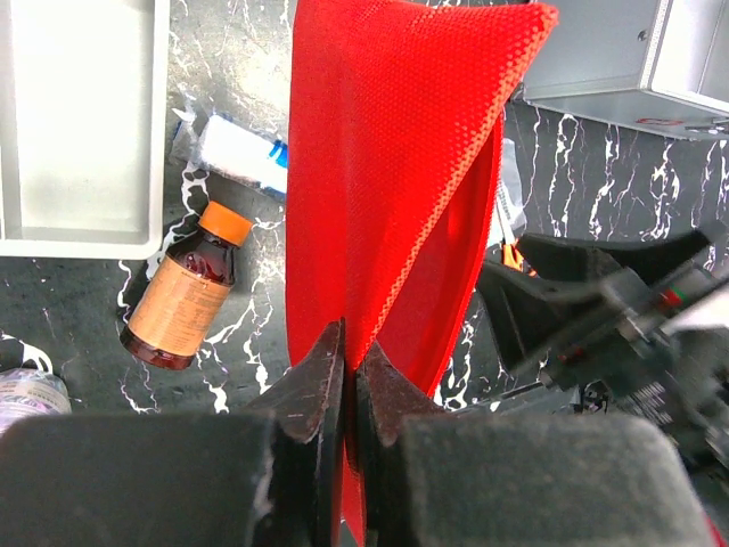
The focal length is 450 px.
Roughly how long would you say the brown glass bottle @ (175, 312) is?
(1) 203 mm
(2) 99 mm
(2) 99 mm

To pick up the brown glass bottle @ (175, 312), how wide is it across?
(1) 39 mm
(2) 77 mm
(1) 39 mm

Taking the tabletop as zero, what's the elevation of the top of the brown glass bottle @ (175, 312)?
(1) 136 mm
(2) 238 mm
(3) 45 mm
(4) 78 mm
(3) 45 mm

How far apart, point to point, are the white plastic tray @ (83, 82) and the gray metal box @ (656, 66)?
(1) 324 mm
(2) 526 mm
(1) 324 mm

